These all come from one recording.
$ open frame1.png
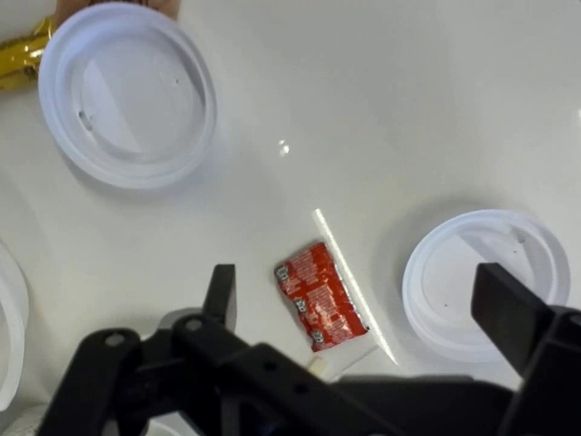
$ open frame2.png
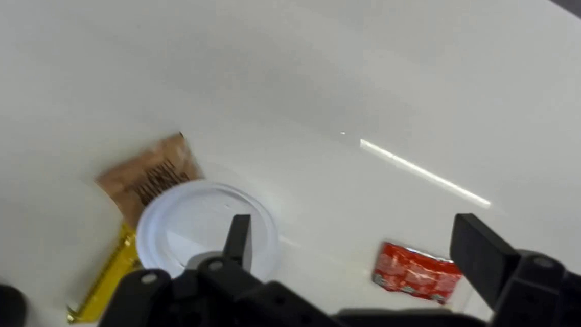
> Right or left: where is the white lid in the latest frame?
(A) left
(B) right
A
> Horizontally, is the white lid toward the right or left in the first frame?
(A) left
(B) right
A
